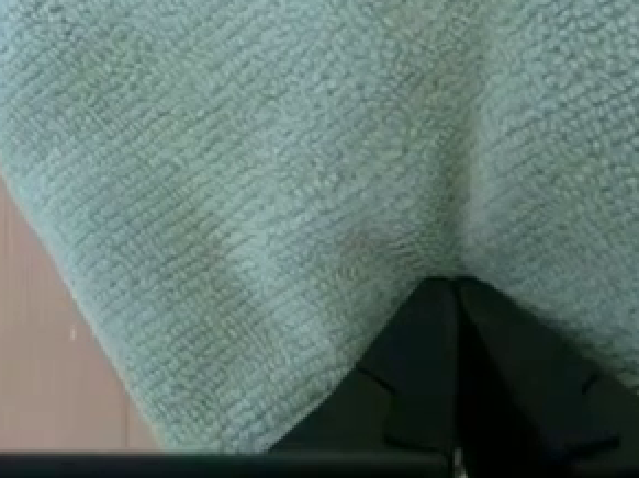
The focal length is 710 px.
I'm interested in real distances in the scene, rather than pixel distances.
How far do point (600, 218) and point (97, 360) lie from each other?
0.308ft

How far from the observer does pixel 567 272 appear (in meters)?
0.098

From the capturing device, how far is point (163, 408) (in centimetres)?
11.6

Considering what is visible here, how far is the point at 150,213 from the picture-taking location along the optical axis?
0.376 ft

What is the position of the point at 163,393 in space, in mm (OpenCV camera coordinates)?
(-24, 24, 116)

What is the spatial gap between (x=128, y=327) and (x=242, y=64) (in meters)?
0.045

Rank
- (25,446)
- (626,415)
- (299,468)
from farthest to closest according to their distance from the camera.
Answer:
(25,446)
(626,415)
(299,468)

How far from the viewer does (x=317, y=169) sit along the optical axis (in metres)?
0.105

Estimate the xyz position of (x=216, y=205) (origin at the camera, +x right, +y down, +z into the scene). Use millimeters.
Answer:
(-16, -5, 112)

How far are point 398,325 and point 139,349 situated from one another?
48 millimetres

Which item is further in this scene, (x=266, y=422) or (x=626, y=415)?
(x=266, y=422)

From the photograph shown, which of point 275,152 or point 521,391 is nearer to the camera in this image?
point 521,391

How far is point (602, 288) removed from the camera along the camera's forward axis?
0.097m

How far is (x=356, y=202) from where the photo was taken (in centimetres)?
10.4

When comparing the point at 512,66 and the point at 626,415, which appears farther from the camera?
the point at 512,66

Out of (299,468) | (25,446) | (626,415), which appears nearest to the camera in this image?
(299,468)

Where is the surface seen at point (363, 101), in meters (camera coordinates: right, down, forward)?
(0.007, -0.020, 0.103)

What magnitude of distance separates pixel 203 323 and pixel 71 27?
0.167 ft

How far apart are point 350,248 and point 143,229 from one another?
0.111 feet

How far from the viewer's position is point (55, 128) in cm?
11.7

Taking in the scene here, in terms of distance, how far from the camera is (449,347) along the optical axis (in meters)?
0.081

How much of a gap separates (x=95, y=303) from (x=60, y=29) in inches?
1.73

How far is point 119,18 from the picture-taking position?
112 millimetres
